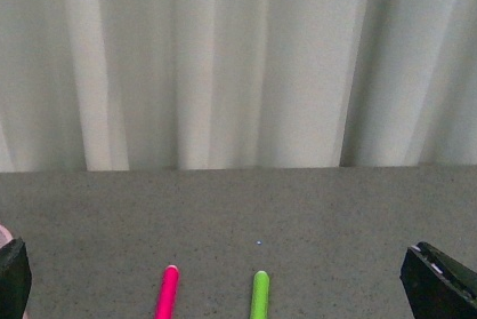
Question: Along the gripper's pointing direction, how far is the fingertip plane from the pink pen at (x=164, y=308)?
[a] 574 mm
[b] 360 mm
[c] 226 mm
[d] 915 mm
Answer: c

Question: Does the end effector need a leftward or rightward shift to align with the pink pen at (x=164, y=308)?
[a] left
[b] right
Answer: a

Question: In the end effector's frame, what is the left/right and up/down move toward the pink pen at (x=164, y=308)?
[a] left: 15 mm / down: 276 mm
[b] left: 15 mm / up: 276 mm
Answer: a

